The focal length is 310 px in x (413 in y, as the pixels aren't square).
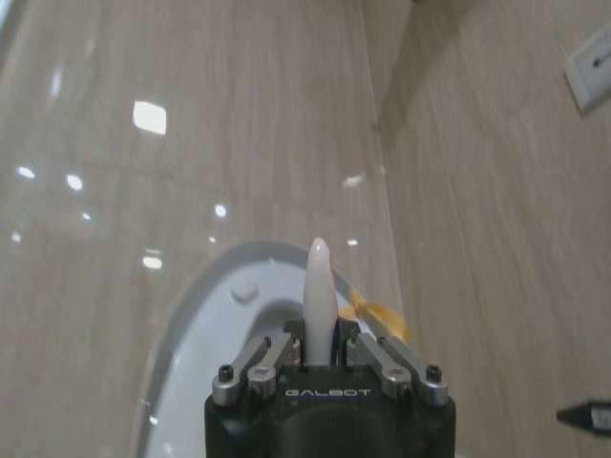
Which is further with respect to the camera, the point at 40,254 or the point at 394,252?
the point at 394,252

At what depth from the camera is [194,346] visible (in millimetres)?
415

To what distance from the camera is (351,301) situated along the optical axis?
545mm

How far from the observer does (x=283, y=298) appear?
1.646 ft

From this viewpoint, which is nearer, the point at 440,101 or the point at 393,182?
the point at 440,101

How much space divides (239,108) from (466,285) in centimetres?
76.7

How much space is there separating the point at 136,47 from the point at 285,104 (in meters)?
0.46

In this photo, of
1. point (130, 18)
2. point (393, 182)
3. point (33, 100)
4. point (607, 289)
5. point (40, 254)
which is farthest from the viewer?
point (393, 182)

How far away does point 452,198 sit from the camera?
2.859 ft

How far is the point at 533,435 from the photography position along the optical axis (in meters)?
0.61

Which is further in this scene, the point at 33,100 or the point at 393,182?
the point at 393,182

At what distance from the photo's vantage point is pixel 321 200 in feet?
3.24

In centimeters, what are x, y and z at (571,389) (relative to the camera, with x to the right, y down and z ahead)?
(49.1, 21.5, 56.2)

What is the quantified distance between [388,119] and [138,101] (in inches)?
33.89

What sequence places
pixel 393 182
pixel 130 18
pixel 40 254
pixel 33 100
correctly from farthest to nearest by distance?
pixel 393 182, pixel 130 18, pixel 33 100, pixel 40 254

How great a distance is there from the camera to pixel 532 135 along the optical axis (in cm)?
67.5

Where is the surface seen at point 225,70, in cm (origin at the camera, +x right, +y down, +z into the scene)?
(-26.2, -40.1, 100.4)

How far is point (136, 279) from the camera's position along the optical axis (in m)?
0.69

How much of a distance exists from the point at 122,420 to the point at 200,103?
65.3 centimetres

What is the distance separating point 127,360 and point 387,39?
1230mm

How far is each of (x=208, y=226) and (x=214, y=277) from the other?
0.34 m

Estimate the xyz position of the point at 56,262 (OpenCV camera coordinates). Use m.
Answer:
(-0.522, 0.045, 0.646)

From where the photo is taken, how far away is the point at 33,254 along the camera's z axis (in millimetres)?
636
